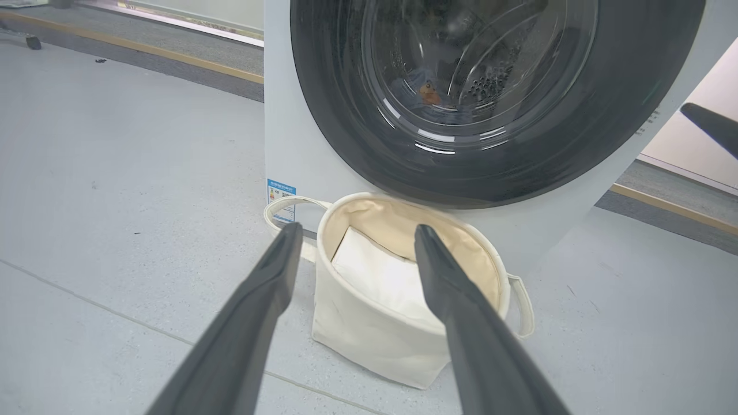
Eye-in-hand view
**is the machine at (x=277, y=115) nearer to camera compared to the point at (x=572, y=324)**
Yep.

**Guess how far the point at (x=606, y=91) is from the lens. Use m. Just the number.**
0.344

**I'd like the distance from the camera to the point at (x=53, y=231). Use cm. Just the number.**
59.8

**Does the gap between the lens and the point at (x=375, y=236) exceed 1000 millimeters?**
Nope.

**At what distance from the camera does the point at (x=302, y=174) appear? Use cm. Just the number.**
58.4

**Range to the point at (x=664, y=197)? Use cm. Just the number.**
105.5

